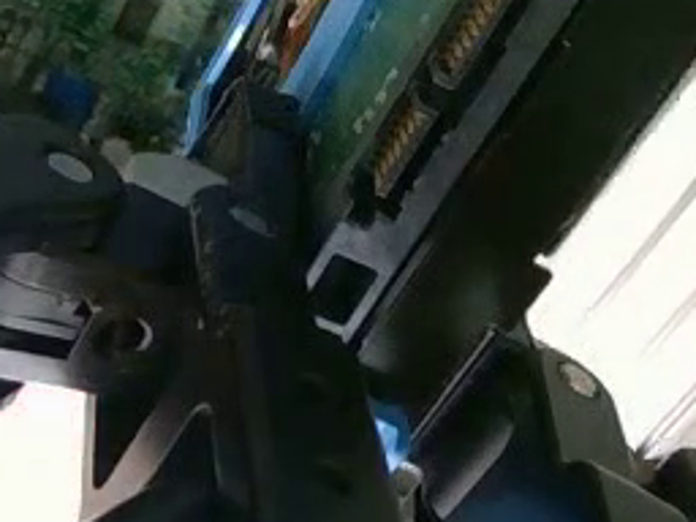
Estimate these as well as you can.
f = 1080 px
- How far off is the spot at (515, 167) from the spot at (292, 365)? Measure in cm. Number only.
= 4.4
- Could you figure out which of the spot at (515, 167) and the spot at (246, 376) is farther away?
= spot at (515, 167)
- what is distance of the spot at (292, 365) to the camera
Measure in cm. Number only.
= 9.2
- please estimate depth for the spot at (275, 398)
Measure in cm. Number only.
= 8.7
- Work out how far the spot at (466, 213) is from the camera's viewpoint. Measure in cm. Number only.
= 12.6
